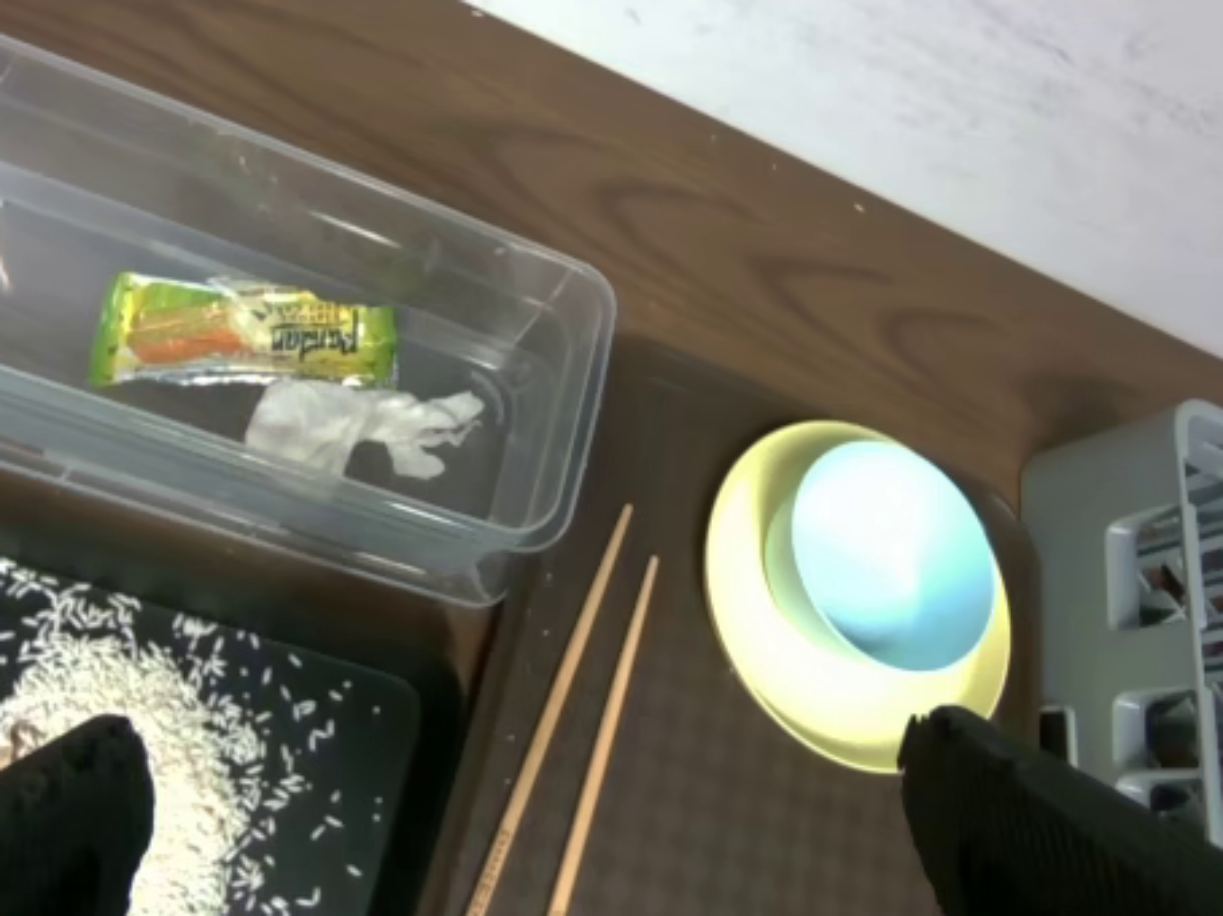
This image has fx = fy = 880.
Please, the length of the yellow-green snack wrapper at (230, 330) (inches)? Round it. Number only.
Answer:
5
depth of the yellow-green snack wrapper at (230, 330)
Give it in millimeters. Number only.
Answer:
408
